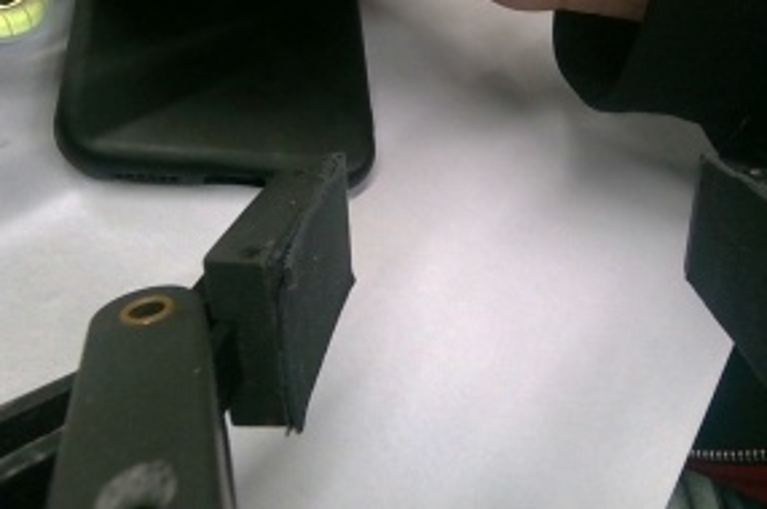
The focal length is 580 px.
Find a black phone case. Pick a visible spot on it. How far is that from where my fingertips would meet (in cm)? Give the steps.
Where the fingertips would meet: at (513, 198), depth ≈ 11.2 cm
Black phone case: at (213, 92), depth ≈ 15.3 cm
Ahead = object depth − fingertip depth = 15.3 − 11.2 = 4.1 cm
Right of the fingertips ≈ -7.5 cm
Down from the fingertips ≈ -2.7 cm
Straight-line distance = √(ahead² + right² + down²) = √(4.1² + (-7.5)² + (-2.7)²) = 9.0 cm
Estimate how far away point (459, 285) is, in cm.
16.9
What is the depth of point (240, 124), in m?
0.152
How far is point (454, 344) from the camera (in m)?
0.160
